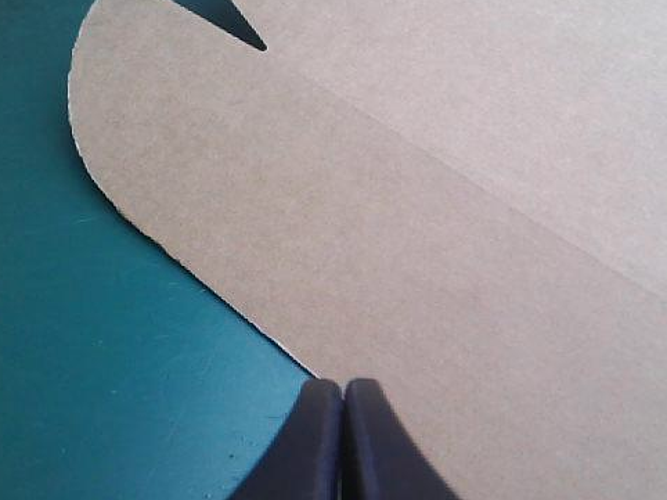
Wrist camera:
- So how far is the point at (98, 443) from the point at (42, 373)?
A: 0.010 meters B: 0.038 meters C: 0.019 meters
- B
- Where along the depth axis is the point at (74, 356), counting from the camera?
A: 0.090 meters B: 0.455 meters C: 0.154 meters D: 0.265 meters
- D
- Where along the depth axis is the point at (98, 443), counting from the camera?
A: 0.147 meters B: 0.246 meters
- B
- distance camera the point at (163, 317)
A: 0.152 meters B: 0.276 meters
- B
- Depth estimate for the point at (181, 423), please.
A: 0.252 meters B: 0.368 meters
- A
